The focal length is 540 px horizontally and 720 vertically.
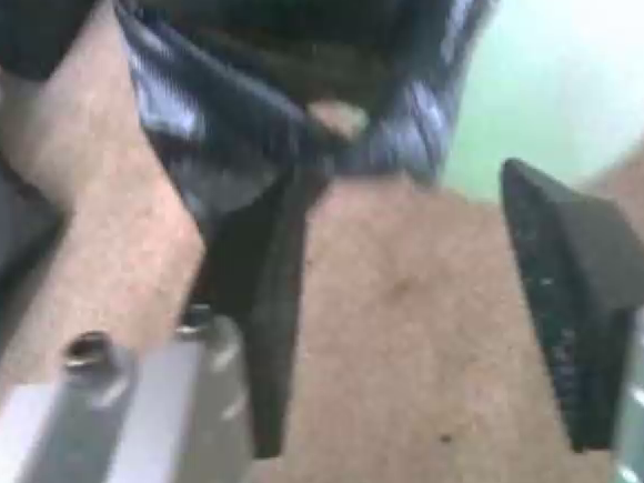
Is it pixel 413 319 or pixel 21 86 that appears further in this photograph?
pixel 21 86

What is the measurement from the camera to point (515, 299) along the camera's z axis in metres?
0.451

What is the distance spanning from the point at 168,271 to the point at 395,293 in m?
0.289

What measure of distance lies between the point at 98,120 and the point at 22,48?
243 millimetres

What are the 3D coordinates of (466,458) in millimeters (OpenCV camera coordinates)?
(113, 126, 424)

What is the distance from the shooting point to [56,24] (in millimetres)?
958

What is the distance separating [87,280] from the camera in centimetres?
71.9

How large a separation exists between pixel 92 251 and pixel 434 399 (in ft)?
1.623

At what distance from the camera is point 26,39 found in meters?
0.957

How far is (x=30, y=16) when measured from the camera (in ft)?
3.101

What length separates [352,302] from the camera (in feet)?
1.717

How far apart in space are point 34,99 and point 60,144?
0.153 m

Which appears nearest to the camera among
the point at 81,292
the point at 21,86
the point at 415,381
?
the point at 415,381

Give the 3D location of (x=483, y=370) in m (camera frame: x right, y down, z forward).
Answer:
(0.133, 0.079, 0.443)

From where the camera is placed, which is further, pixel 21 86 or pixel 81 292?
pixel 21 86

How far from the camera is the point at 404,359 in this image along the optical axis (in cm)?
47.8

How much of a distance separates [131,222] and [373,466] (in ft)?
1.378

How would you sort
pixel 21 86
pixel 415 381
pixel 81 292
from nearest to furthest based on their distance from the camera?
pixel 415 381 → pixel 81 292 → pixel 21 86

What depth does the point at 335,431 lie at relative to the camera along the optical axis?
1.584 ft

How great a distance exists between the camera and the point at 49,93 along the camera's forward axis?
3.116 ft

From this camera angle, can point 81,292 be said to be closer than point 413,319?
No

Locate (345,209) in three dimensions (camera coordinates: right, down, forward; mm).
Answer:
(25, -26, 565)

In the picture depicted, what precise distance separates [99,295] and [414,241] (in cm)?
41.1
